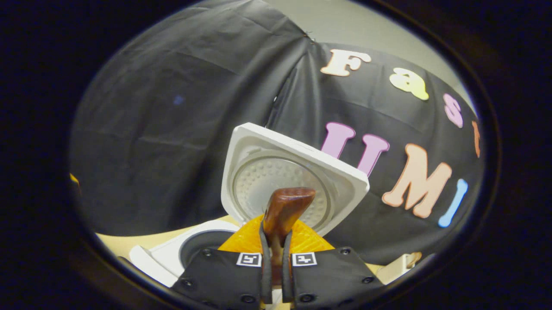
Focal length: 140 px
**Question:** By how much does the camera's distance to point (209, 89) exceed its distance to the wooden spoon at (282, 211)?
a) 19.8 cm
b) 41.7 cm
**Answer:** b

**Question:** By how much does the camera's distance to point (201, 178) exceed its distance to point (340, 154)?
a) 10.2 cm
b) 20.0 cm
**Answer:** a

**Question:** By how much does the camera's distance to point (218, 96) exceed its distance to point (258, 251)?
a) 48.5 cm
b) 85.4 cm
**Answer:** a

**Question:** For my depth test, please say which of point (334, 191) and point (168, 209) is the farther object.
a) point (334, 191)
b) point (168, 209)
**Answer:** b

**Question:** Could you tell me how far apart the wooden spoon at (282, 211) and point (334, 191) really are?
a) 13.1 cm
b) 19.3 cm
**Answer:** a

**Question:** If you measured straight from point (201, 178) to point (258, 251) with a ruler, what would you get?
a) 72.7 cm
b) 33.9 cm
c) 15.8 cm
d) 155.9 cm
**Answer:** a

